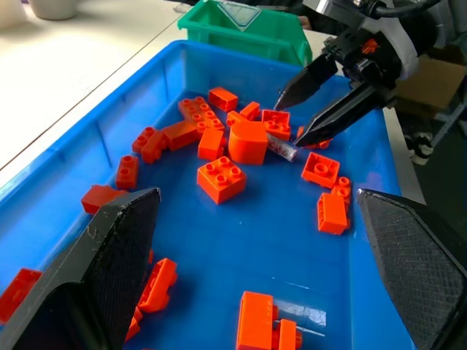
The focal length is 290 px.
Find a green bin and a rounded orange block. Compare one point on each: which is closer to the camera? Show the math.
Green bin: at (266, 43), depth ≈ 32.3 cm
Rounded orange block: at (249, 138), depth ≈ 25.3 cm
Comparison: 25.3 < 32.3
Closer: rounded orange block
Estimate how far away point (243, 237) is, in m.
0.22
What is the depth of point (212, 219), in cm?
22.4
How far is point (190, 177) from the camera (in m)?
0.25
